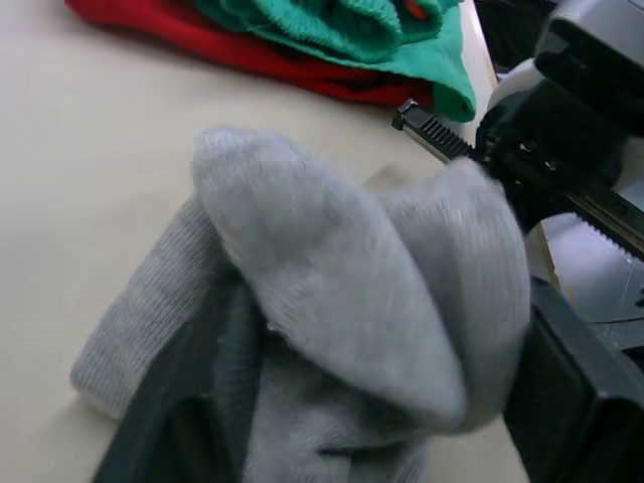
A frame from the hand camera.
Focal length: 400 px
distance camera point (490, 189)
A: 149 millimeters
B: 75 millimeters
B: 75 millimeters
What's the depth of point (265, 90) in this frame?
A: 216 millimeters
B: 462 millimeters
A: 216 millimeters
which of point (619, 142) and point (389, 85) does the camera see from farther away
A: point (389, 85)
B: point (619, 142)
A: point (389, 85)
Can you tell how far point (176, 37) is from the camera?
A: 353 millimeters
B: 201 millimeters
B: 201 millimeters
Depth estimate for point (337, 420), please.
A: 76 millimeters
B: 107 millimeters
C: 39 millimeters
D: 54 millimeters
A: 76 millimeters
